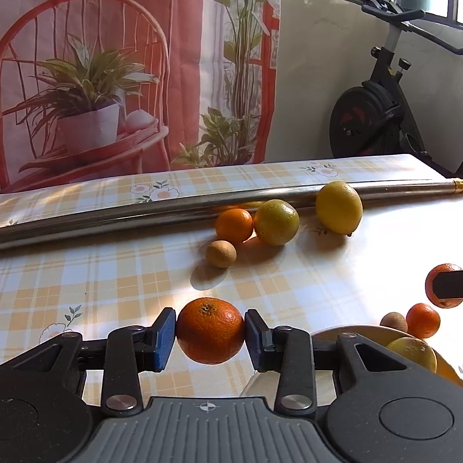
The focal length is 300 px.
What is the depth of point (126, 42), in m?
0.482
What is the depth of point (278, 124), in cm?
136.5
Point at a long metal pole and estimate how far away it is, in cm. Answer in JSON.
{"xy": [184, 210], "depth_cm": 31.7}
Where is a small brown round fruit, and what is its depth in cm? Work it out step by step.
Pixel: (219, 252)
Edge pixels: (205, 254), (236, 254)
Apparent size = 236 − 205 = 31 px
Actual size ≈ 2.9 cm
Distance from the camera = focal length × actual size ÷ apparent size = 300 × 2.9 ÷ 31 = 28.1 cm
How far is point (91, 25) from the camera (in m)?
0.409
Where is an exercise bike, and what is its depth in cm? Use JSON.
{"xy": [371, 118], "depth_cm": 105.5}
